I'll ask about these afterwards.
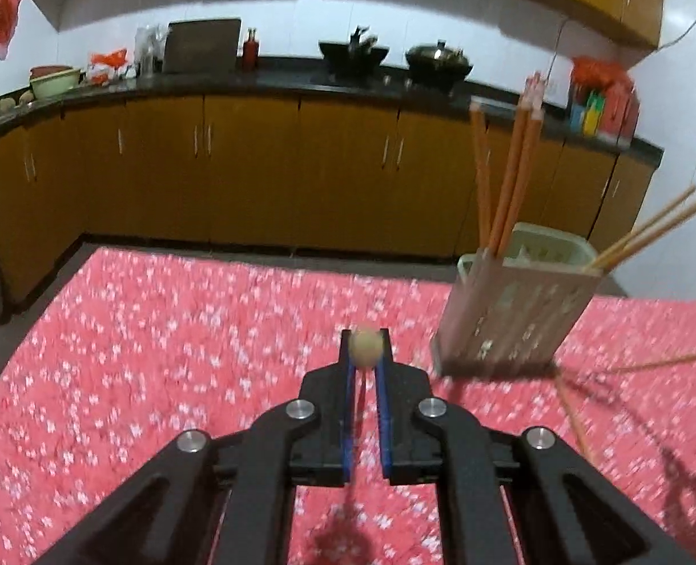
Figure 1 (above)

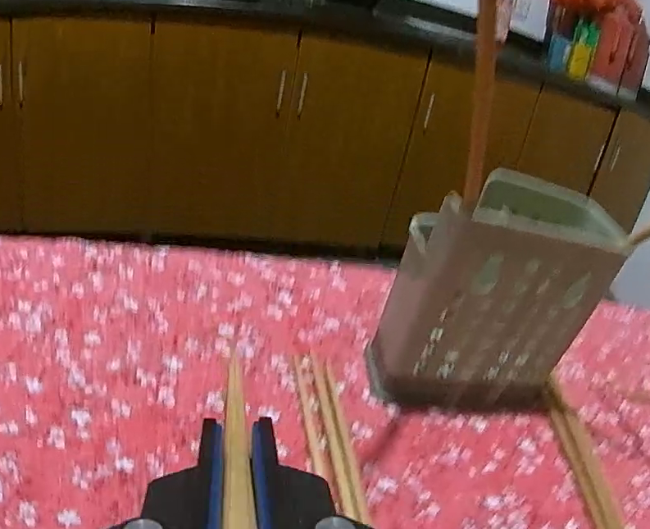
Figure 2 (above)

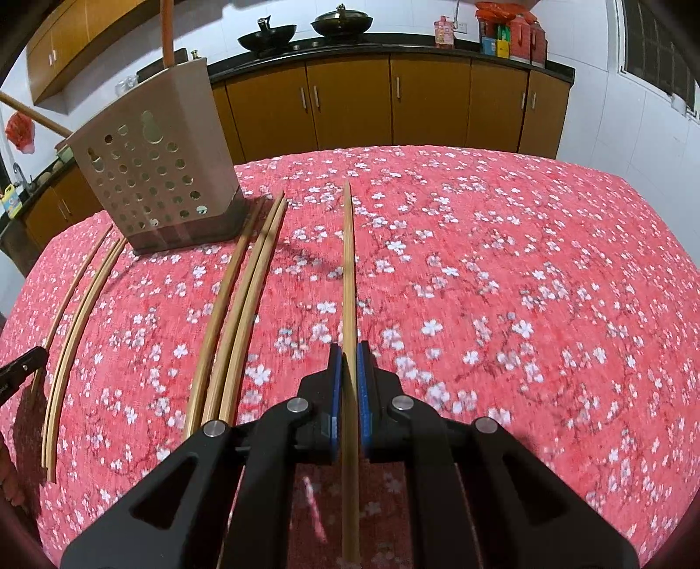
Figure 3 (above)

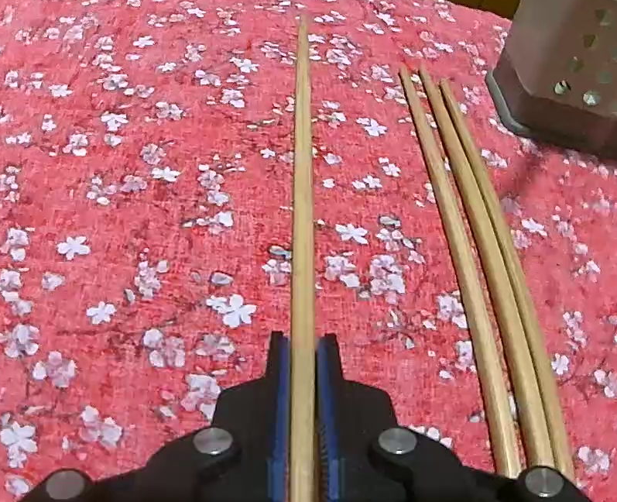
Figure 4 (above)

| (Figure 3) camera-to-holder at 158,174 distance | 14.9 cm |
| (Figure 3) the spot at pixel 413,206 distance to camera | 21.1 cm |
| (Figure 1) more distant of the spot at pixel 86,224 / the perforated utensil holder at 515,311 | The spot at pixel 86,224 |
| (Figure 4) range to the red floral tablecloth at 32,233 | 14.2 cm |
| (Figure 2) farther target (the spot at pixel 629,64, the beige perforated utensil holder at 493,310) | The spot at pixel 629,64 |
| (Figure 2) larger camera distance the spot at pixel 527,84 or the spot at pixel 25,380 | The spot at pixel 527,84 |
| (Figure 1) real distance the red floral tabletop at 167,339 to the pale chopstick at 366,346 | 28.7 cm |
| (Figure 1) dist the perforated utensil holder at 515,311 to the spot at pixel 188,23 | 196.2 cm |
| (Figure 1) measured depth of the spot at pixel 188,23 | 130.5 cm |
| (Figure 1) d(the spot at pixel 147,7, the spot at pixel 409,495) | 225.6 cm |
